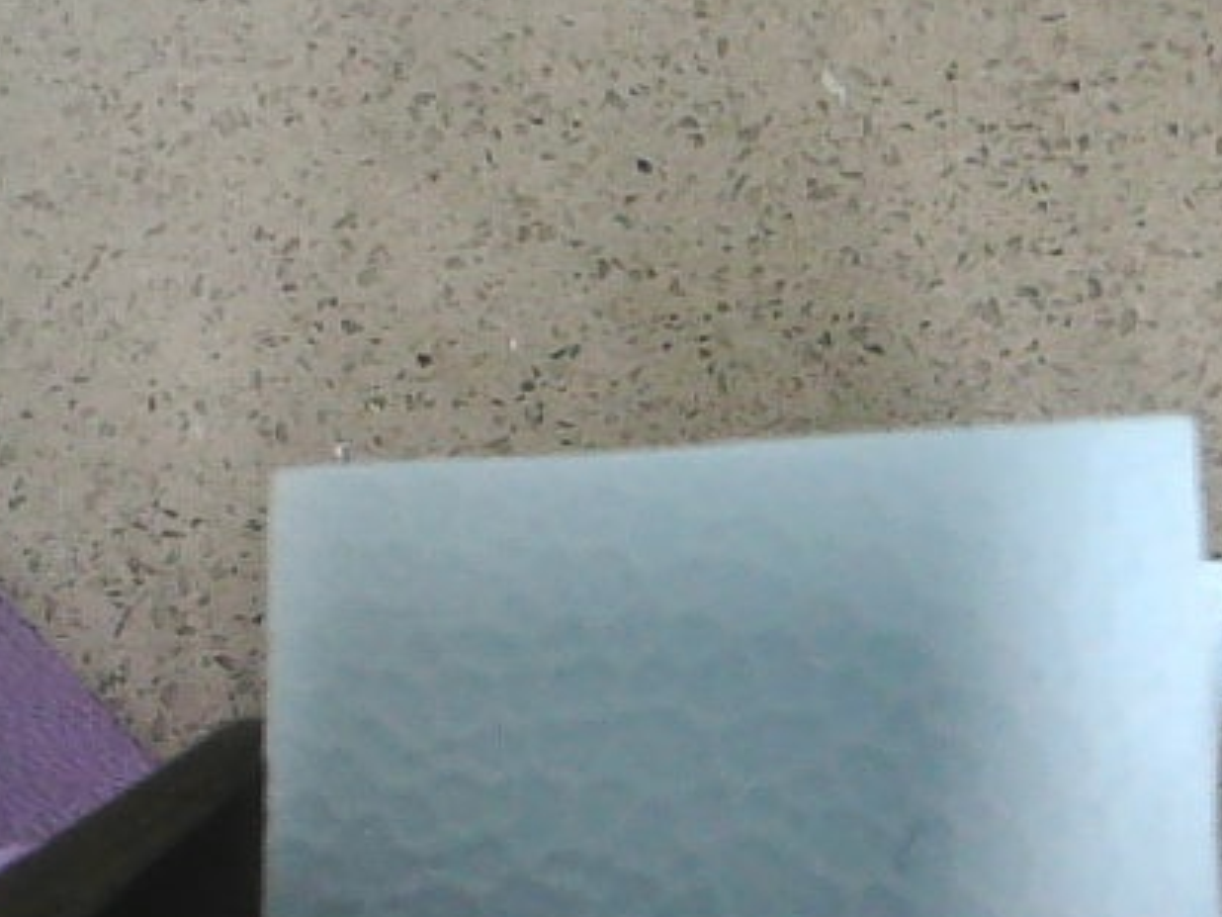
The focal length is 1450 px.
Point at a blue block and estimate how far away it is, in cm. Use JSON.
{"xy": [745, 876], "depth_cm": 8.4}
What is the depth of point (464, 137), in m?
0.235
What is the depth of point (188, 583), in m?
0.231
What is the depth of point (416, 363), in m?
0.230
